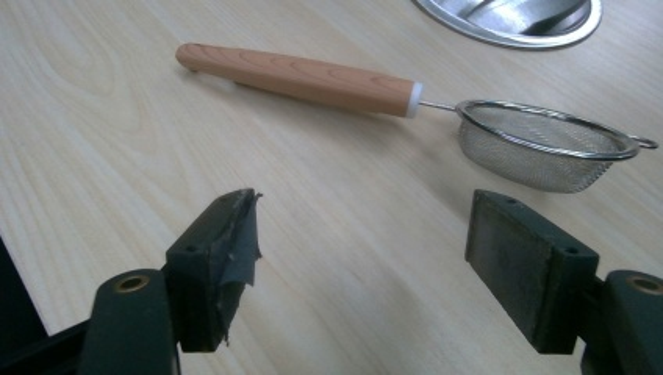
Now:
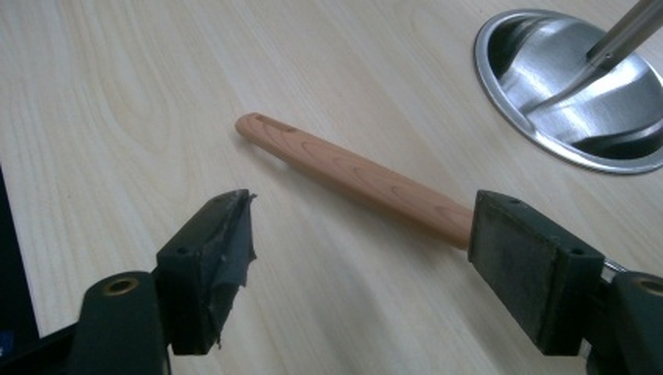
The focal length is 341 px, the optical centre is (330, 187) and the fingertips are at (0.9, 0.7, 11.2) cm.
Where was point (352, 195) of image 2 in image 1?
[295, 90]
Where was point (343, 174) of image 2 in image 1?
[281, 70]
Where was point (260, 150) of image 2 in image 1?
[205, 77]
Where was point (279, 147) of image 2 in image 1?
[221, 64]
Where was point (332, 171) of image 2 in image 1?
[271, 70]
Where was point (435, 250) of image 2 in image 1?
[384, 132]
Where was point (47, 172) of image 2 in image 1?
out of view
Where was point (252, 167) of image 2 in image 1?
[200, 93]
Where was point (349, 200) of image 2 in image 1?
[293, 99]
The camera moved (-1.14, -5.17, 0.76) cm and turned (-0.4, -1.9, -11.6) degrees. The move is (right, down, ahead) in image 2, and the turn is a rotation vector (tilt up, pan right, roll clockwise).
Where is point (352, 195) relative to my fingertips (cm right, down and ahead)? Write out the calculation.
Match in image 1: (295, 90)
Lens distortion: small
Corrected for the turn = (295, 90) rotated by (0.4, 1.9, 11.6) degrees = (327, 84)
Disparity in y = 84 − 195 = -111 px
Pixels from centre = 84 − 187 = -103 px
Depth = (focal length × move down − pixels from centre × move ahead) ÷ disparity = (341 × (-5.17) − (-103) × 0.76) ÷ (-111) = (-1762.97 − (-78.28)) ÷ (-111) = -1684.69 ÷ (-111) = 15.2 cm
Right of the camera = (x − centre x) × depth ÷ focal length = (352 − 330) × 15.2 ÷ 341 = 1.0 cm
Down from the camera = (y − centre y) × depth ÷ focal length = (195 − 187) × 15.2 ÷ 341 = 0.4 cm
From the fingertips = (right, down, depth) − fingertips = (1.0, 0.4, 15.2) − (0.9, 0.7, 11.2) = (0.1, -0.3, 4.0) cm
If I closed now, would that point be between the fingertips? no
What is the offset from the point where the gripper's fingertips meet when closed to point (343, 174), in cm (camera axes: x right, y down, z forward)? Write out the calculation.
Match in image 1: (281, 70)
Lens distortion: small
Corrected for the turn = (281, 70) rotated by (0.4, 1.9, 11.6) degrees = (317, 61)
Disparity in y = 61 − 174 = -113 px
Pixels from centre = 61 − 187 = -126 px
Depth = (focal length × move down − pixels from centre × move ahead) ÷ disparity = (341 × (-5.17) − (-126) × 0.76) ÷ (-113) = (-1762.97 − (-95.76)) ÷ (-113) = -1667.21 ÷ (-113) = 14.8 cm
Right of the camera = (x − centre x) × depth ÷ focal length = (343 − 330) × 14.8 ÷ 341 = 0.6 cm
Down from the camera = (y − centre y) × depth ÷ focal length = (174 − 187) × 14.8 ÷ 341 = -0.6 cm
From the fingertips = (right, down, depth) − fingertips = (0.6, -0.6, 14.8) − (0.9, 0.7, 11.2) = (-0.3, -1.3, 3.6) cm
If I closed now, would that point be between the fingertips? no
